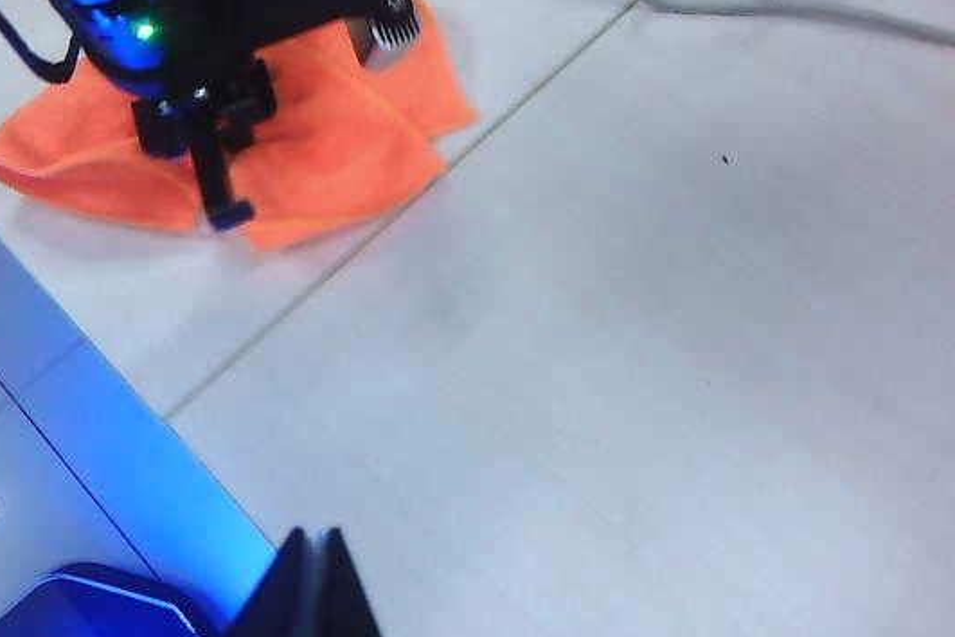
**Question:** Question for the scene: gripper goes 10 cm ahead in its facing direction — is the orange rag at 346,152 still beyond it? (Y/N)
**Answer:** Y

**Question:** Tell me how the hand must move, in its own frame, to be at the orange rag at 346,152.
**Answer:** left: 1.9 cm, down: 10.3 cm, forward: 30.4 cm

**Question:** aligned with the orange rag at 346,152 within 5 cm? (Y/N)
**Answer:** N

